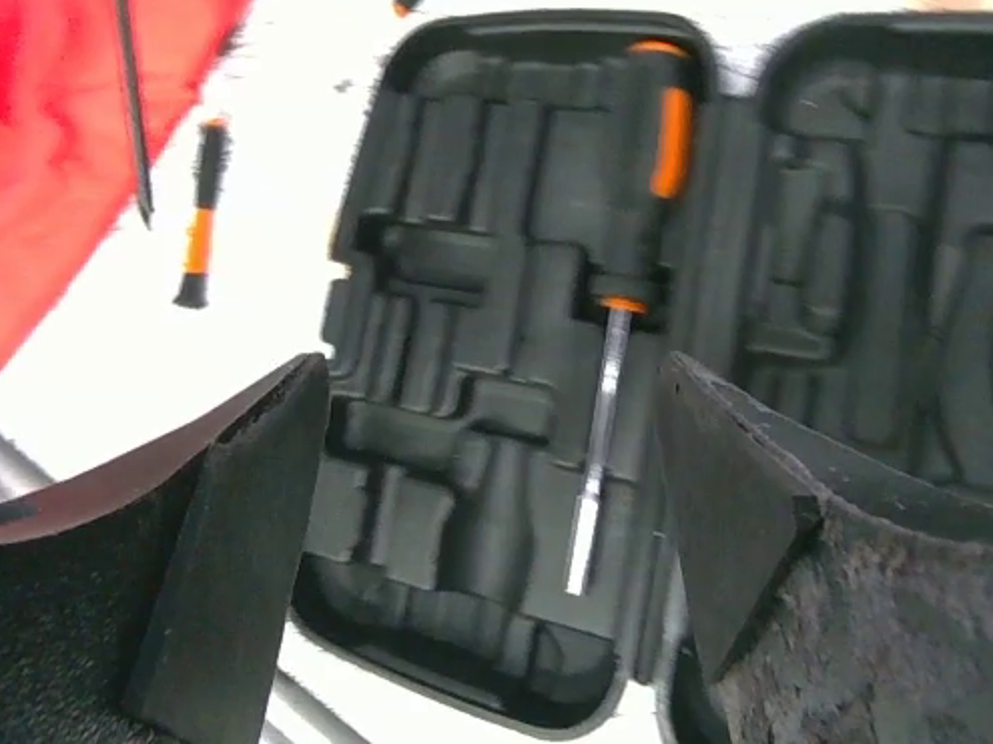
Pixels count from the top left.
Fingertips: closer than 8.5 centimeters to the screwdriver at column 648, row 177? Nope
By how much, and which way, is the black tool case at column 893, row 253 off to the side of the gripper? Roughly 5.2 inches right for the black tool case at column 893, row 253.
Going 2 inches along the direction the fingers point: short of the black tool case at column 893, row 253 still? Yep
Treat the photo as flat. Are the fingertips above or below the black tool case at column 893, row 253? The fingertips appear below the black tool case at column 893, row 253 in the photo.
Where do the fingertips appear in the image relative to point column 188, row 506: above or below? In the image, the fingertips are above point column 188, row 506.
